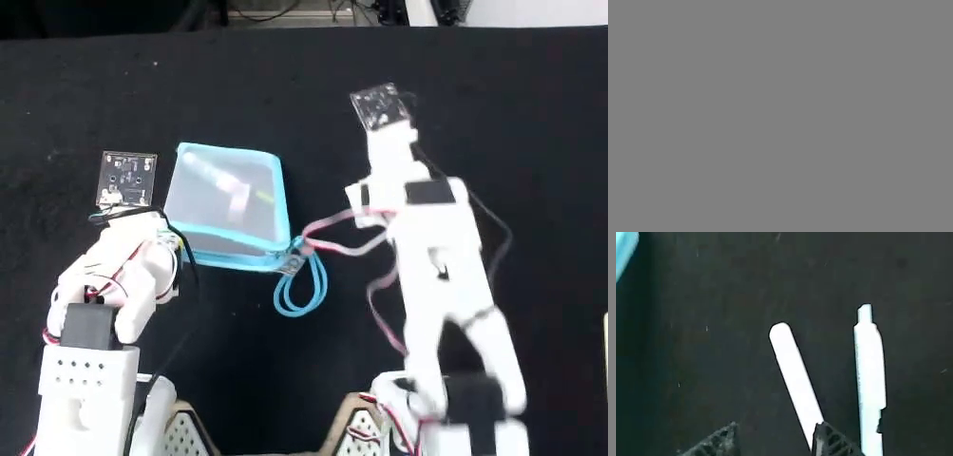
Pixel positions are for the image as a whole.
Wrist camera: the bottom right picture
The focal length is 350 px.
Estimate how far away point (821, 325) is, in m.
0.206
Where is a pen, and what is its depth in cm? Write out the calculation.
Position in the image: (871, 370)
Edges: (858, 389), (885, 388)
Size in the image = sqrt((885 - 858)^2 + (389 - 388)^2) = 27 px
Actual size ≈ 1.6 cm
Distance = focal length * actual size / size in the image = 350 * 1.6 / 27 = 20.7 cm
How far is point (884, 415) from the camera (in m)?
0.209
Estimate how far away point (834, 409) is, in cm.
20.7
